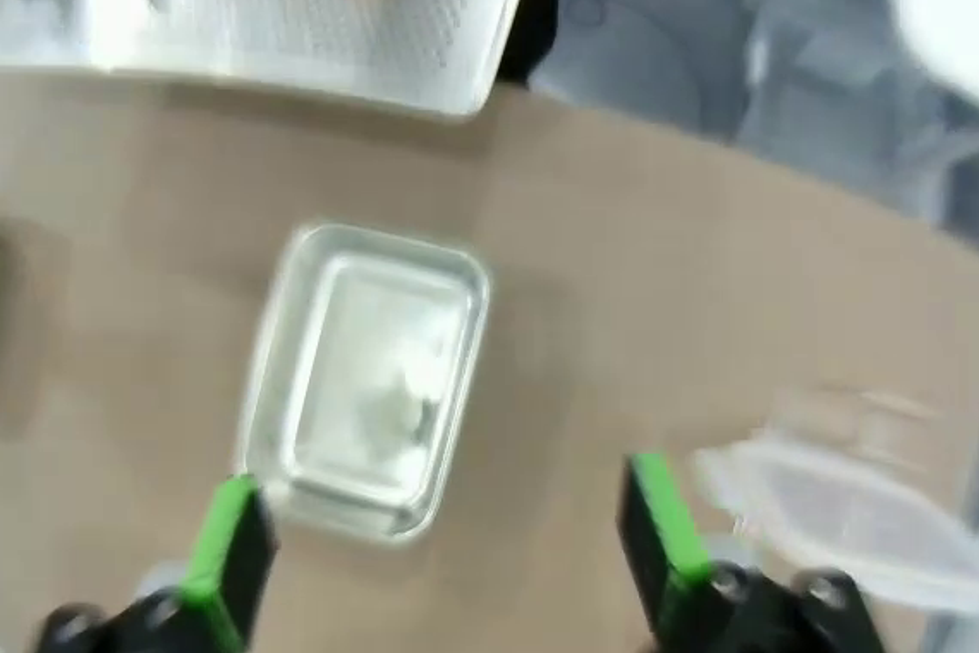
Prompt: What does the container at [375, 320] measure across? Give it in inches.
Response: About 5.8 in, judging by the image.

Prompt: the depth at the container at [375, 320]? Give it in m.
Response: Maybe 0.431 m.

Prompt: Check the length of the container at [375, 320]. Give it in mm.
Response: I'd say 209 mm.

